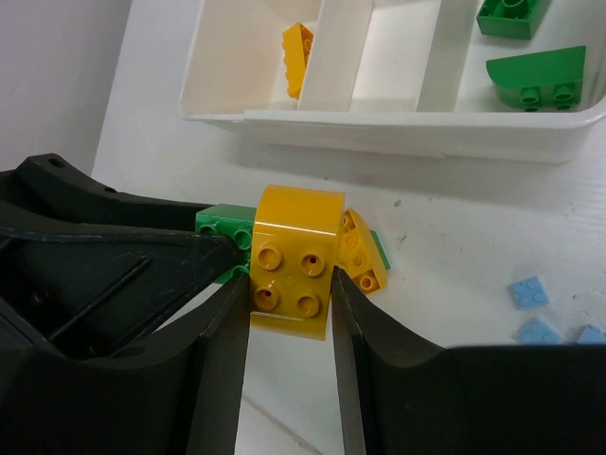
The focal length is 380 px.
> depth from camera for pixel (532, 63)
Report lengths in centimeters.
20.2 centimeters
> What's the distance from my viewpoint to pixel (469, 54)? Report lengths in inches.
10.1 inches
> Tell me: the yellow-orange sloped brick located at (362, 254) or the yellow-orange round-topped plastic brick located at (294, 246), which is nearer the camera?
the yellow-orange round-topped plastic brick
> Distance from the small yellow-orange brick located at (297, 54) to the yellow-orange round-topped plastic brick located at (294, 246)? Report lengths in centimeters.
23.2 centimeters
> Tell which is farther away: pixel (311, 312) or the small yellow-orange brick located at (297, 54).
the small yellow-orange brick located at (297, 54)
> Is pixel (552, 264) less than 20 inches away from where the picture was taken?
yes
